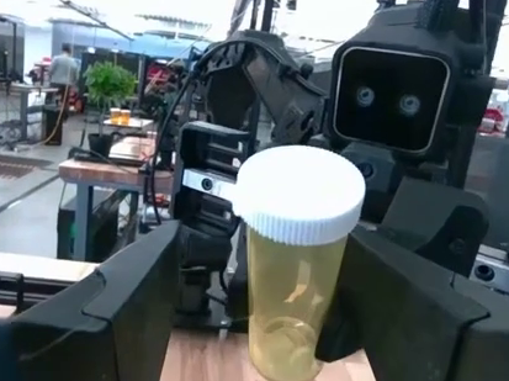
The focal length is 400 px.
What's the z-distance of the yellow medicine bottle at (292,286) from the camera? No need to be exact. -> 0.09m
